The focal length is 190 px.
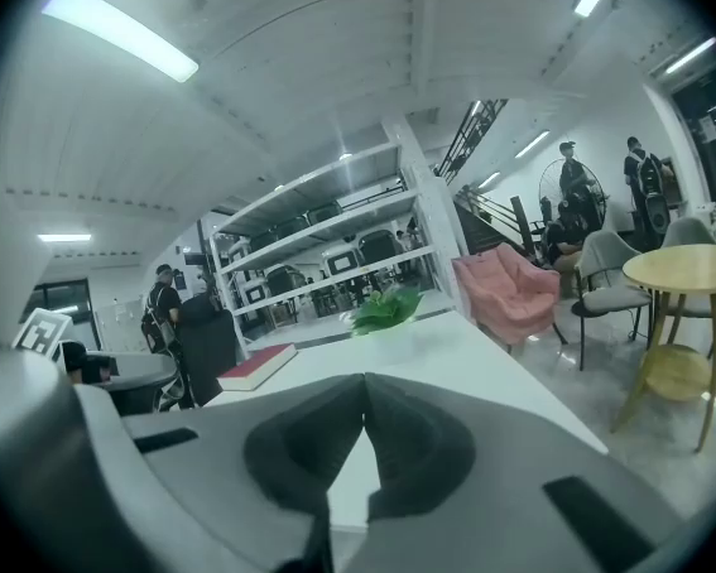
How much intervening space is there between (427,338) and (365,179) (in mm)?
1669

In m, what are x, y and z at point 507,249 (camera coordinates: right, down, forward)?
(1.320, -0.326, 1.403)

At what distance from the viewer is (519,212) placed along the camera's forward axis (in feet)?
9.111

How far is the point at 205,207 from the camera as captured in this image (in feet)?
7.639

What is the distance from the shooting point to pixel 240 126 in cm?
137.9

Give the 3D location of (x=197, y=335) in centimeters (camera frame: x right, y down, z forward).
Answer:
(-91.5, 28.1, 89.0)

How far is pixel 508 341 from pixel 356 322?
49.23 inches

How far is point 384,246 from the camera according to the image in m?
1.398

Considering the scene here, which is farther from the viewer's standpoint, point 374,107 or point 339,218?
point 374,107

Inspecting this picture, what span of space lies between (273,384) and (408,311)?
1.398 feet

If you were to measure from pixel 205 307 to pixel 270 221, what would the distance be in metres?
1.323

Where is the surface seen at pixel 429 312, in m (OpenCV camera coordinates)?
(0.502, 0.183, 1.272)

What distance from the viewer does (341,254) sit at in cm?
148.4

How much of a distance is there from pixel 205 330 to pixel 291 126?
215.5 cm

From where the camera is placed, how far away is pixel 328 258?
4.922 feet

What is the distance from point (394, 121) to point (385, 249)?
1495 millimetres

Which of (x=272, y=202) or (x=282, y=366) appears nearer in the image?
(x=282, y=366)

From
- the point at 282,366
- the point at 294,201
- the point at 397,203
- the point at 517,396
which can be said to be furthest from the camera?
the point at 294,201

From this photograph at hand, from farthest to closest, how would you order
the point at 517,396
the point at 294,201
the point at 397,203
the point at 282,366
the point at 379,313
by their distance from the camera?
the point at 294,201 → the point at 397,203 → the point at 282,366 → the point at 379,313 → the point at 517,396

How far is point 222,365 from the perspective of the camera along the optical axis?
83.7 cm

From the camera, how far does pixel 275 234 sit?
156.6 cm

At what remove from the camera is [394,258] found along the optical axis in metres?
1.290

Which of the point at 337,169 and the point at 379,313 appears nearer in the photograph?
the point at 379,313
